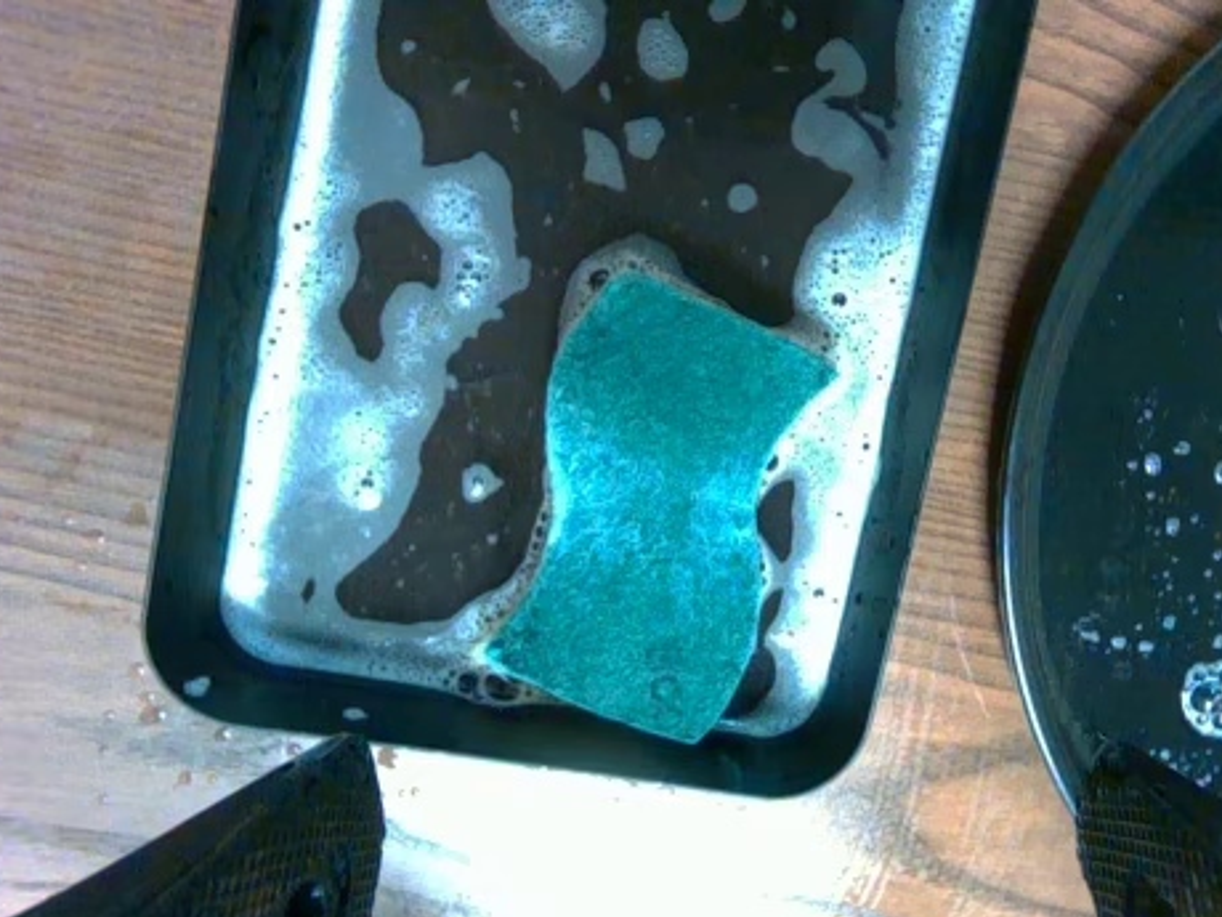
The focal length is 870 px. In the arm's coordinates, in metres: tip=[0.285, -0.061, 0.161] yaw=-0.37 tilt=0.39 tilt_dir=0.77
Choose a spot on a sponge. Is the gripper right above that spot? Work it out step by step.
Sponge: pixel (662, 506)
Spot straight below the gripper: (643, 550)
Offset right in the image ~ 0.005 m
Offset up in the image ~ 0.012 m
Image right, in the arm's axes = (cos(yaw), sin(yaw)) = (cos(-0.37), sin(-0.37)) = (0.932, -0.362)
Image up, in the arm's axes = (-sin(yaw), cos(yaw)) = (0.362, 0.932)
Move = offset right * image right + offset up * image up = 0.005 * (0.932, -0.362) + 0.012 * (0.362, 0.932) = (0.009, 0.009) m
New position = tip + move = (0.285, -0.061) + (0.009, 0.009) = (0.294, -0.052) m
Length of the move = sqrt(0.009**2 + 0.009**2) = 0.013 m
Lined up (within 0.02 m)? 0.013 < 0.02, so yes
